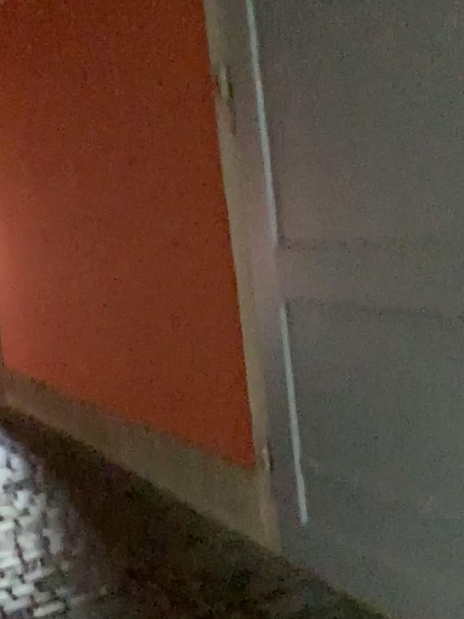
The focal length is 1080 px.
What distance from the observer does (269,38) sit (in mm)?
3041

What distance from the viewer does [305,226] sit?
9.96 ft

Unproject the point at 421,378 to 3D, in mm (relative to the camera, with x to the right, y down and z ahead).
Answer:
(471, 173, 2688)

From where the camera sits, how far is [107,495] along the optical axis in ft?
14.1

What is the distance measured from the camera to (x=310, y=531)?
10.7 feet

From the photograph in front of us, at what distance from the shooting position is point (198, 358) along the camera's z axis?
3816 mm

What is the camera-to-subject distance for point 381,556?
2.96 metres

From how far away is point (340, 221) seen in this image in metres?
2.88

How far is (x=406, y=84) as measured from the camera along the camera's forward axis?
2557 mm

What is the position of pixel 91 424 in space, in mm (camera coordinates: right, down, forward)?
(-646, 531, 4915)

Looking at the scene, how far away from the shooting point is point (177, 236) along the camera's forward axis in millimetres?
3810

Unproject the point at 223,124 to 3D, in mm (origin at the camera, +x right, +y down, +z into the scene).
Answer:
(-26, -560, 3329)
